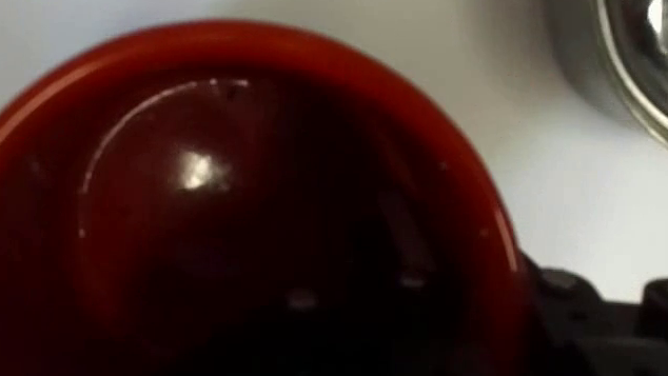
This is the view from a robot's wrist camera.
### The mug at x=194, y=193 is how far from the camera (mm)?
174

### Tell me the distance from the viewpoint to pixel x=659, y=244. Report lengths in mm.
258

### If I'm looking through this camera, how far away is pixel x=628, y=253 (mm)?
256

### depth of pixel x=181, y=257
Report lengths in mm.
175

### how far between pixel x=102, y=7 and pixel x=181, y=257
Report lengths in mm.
83

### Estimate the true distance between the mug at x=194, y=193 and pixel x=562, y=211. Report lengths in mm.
128

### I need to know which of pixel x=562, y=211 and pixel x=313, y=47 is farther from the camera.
pixel x=562, y=211

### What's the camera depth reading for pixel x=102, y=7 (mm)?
213

